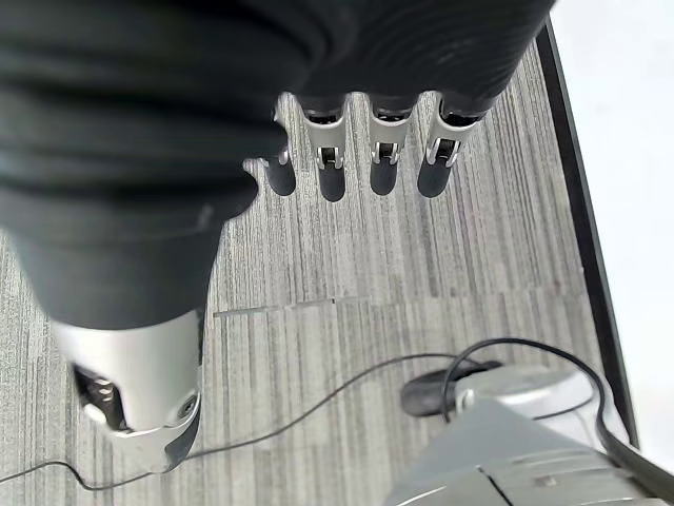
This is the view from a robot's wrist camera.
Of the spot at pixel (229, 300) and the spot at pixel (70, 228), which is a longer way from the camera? the spot at pixel (229, 300)
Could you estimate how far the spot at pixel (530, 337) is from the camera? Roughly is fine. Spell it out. fifty-six centimetres
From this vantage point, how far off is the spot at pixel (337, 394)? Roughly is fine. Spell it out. fifty-six centimetres
